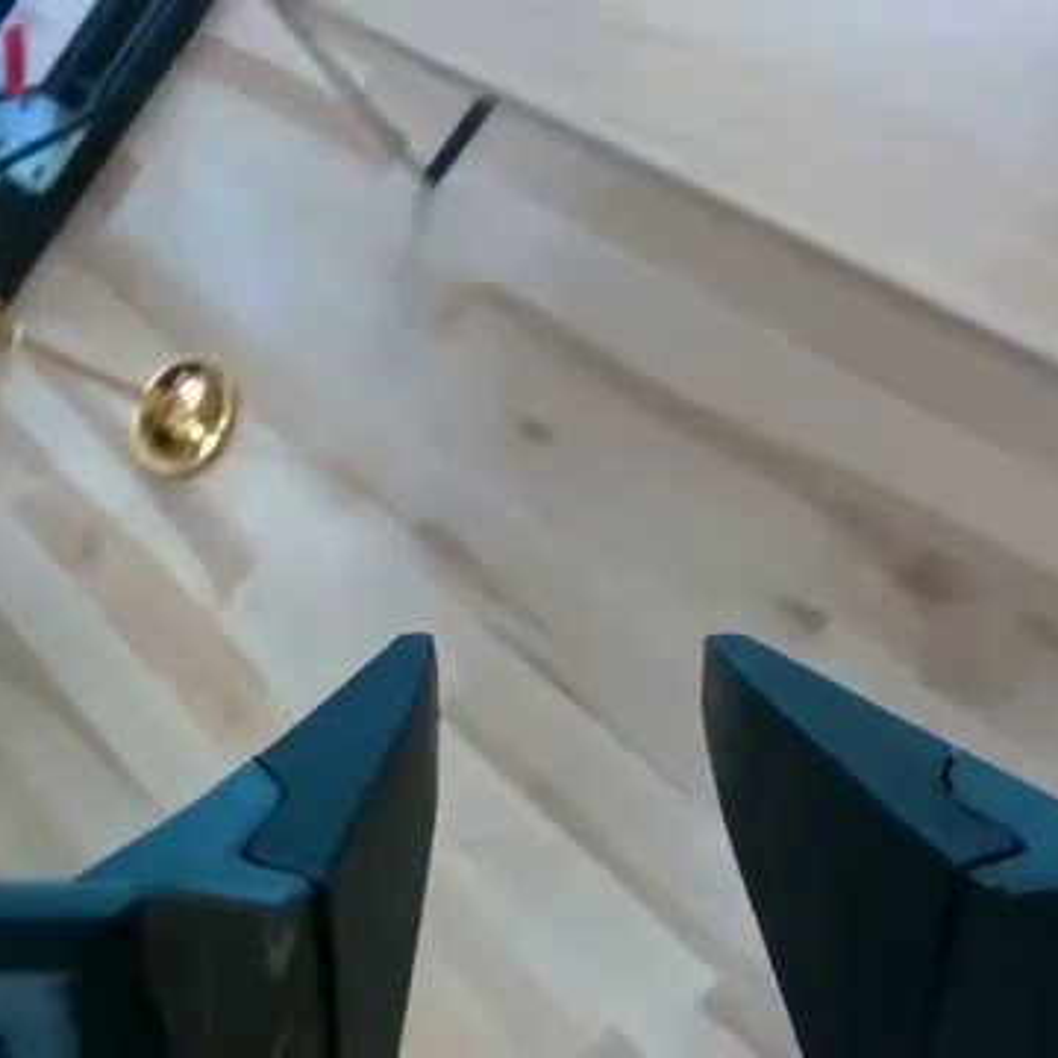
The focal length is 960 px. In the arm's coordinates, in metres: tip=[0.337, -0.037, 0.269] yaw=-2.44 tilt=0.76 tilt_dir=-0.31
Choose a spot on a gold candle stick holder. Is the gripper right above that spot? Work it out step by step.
Gold candle stick holder: at (183, 430)
Where the gripper would land: (876, 753)
Gap right in the picture: about -0.332 m
Gap up in the picture: about 0.174 m
Picture right, in the arm's axes = (cos(yaw), sin(yaw)) = (cos(-2.44), sin(-2.44)) = (-0.764, -0.645)
Picture up, in the arm's axes = (-sin(yaw), cos(yaw)) = (0.645, -0.764)
Move = gap right * picture right + gap up * picture up = -0.332 * (-0.764, -0.645) + 0.174 * (0.645, -0.764) = (0.366, 0.081) m
Target = tip + move = (0.337, -0.037) + (0.366, 0.081) = (0.703, 0.044) m
Distance to move = sqrt(0.366^2 + 0.081^2) = 0.375 m
Lined up (within 0.02 m)? 0.375 >= 0.02, so no
